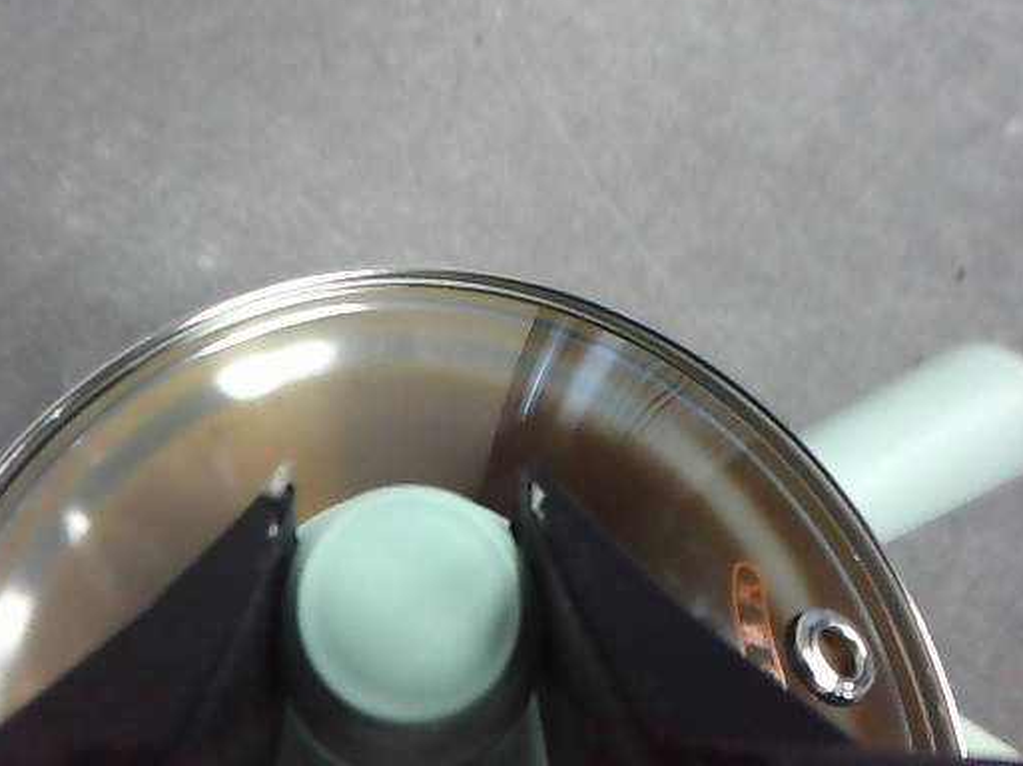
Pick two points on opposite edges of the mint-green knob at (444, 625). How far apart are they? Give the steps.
Physical size ~ 2.7 cm
Opposite edges: (284, 625), (533, 625)
Apparent size = 533 - 284 = 249 px
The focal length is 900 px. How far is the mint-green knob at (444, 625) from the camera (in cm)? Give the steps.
Distance = focal length * physical size / apparent size = 900 * 2.7 / 249 = 9.8 cm
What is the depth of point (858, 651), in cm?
14.0
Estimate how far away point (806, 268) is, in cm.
37.5
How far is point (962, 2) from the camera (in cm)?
48.0
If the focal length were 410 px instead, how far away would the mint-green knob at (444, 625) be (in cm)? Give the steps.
Distance = focal length * physical size / apparent size = 410 * 2.7 / 249 = 4.4 cm
